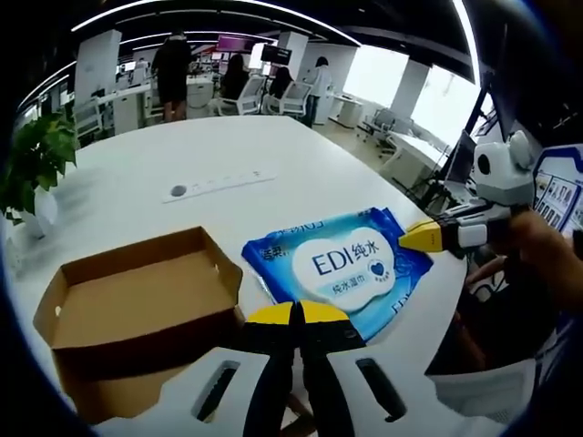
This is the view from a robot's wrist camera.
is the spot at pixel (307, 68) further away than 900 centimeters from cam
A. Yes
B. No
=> B
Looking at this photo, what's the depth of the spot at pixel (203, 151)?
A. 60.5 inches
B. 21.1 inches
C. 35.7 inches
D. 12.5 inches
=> B
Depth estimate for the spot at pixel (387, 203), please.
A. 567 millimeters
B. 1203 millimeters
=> A
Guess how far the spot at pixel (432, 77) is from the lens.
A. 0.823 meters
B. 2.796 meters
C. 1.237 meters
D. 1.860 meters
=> B
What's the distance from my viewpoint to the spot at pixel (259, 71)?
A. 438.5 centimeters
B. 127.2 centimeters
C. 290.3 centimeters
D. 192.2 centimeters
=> C
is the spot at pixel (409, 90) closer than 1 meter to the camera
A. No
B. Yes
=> A
